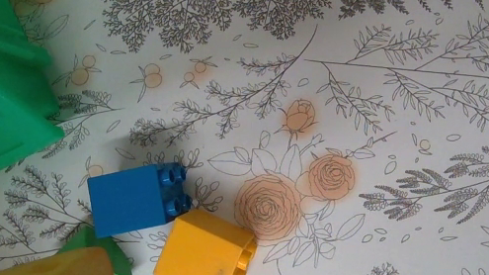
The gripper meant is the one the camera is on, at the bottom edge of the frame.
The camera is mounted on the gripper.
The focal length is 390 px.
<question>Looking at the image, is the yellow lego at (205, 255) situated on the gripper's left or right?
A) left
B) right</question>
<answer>A</answer>
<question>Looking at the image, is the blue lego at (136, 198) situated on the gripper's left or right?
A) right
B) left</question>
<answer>B</answer>
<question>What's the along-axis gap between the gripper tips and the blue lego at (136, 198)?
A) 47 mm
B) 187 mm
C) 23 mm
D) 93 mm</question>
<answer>D</answer>
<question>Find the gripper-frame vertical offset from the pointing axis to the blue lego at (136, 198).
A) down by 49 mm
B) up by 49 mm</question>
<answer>A</answer>
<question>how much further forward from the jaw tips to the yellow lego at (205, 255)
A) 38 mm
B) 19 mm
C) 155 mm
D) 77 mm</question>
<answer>D</answer>
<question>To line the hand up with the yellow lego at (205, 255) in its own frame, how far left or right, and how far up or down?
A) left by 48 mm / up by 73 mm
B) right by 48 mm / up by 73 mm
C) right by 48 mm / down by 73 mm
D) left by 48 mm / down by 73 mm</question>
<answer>D</answer>
